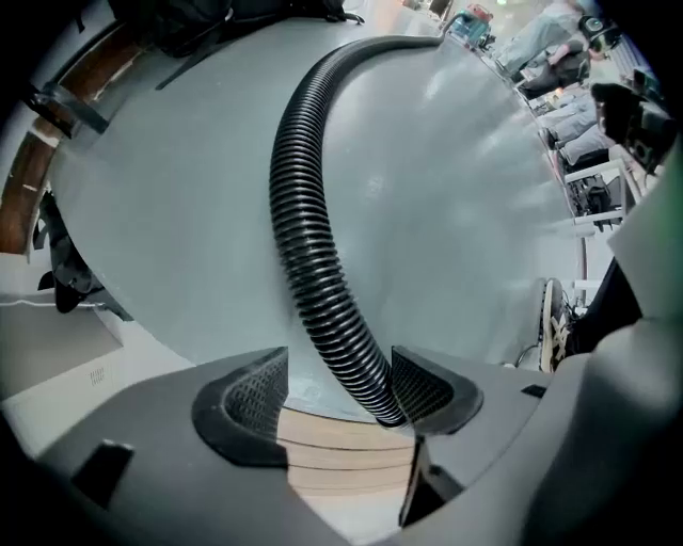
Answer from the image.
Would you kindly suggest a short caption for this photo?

Wrist-camera view across a grey surface

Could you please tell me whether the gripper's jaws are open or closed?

The gripper's jaws are open, with a gap between them.

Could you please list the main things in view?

In view are a black ribbed hose, a grey surface, two gripper jaws, some dark items near the edges, and people and a shoe on the right.

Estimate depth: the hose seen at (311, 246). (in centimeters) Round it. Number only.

9

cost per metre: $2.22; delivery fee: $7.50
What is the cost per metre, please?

The cost per metre is $2.22.

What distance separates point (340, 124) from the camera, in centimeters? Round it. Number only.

13

